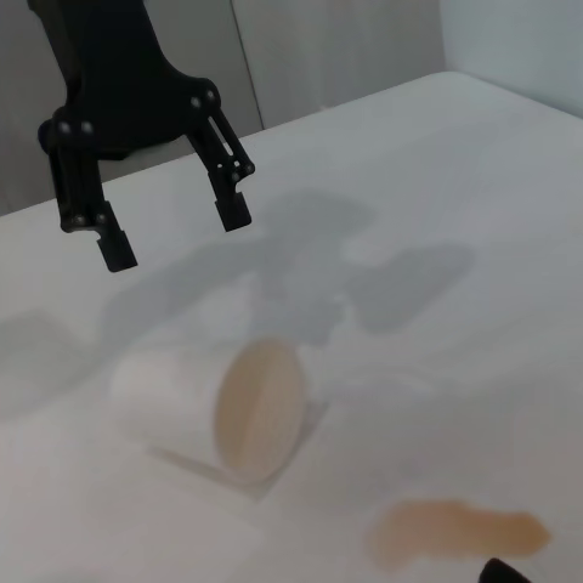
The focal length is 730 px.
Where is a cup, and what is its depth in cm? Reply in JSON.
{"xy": [221, 407], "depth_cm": 33.6}
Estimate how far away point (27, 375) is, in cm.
47.6
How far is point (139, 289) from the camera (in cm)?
54.2
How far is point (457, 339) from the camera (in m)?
0.442
